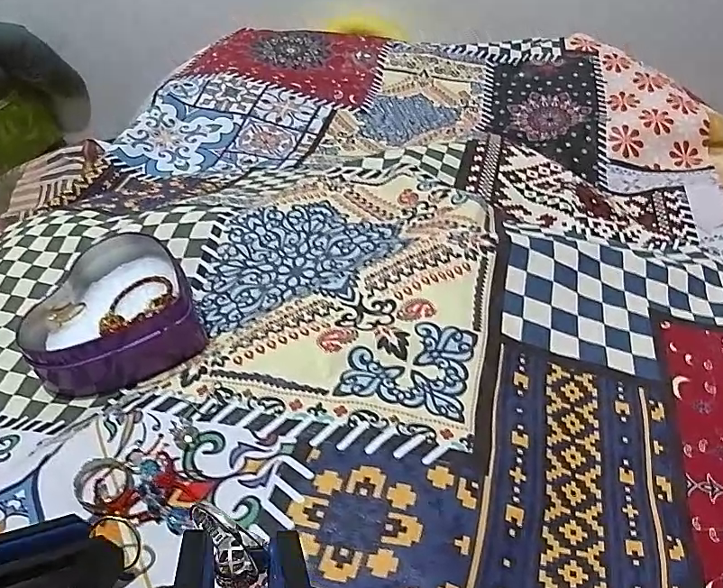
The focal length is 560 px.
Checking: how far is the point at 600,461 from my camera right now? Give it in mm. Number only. 200
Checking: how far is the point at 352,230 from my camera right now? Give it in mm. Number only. 336
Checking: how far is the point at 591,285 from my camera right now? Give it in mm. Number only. 279
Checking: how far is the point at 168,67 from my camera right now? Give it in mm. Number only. 1499
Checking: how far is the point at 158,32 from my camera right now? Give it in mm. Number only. 1428
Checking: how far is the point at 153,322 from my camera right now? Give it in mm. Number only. 250
